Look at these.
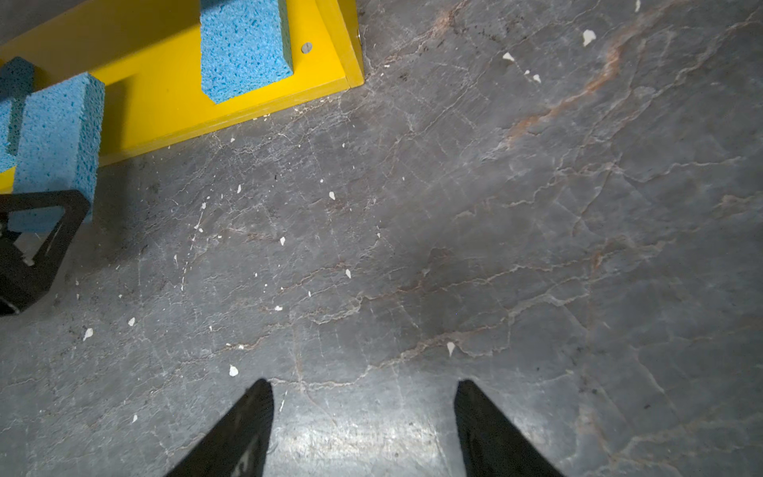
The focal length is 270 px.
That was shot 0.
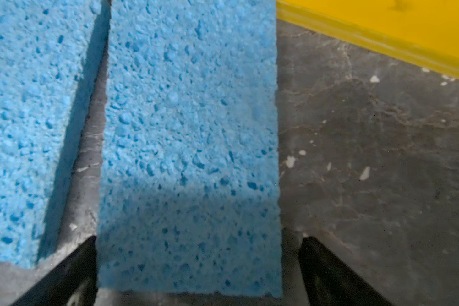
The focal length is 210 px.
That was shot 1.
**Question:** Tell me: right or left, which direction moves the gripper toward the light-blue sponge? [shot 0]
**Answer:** left

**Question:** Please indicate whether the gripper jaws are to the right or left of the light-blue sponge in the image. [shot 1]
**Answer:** right

